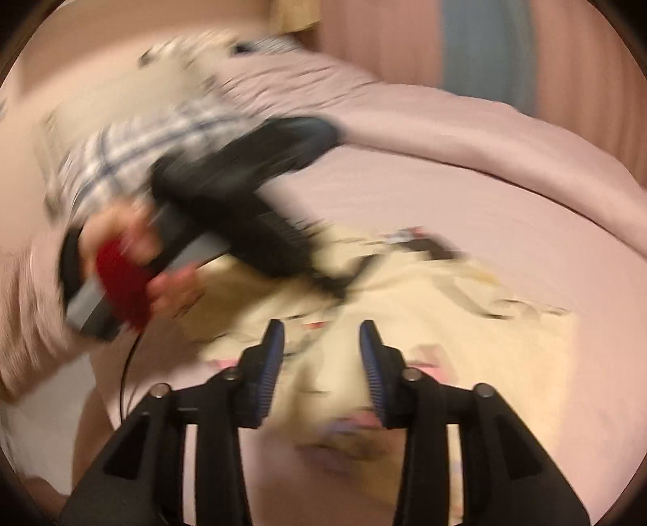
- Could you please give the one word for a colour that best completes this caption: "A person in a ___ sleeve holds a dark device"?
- Pink
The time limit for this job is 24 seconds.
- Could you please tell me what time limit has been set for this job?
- The time limit for this job is 24 seconds.
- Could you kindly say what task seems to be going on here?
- Someone seems to be using handheld grippers to arrange or fold a pale yellow piece of fabric on a bed.
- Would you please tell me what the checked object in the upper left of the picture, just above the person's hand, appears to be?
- It appears to be a pillow with a white and blue plaid pattern.
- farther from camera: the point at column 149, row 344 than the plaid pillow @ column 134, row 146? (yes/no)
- no
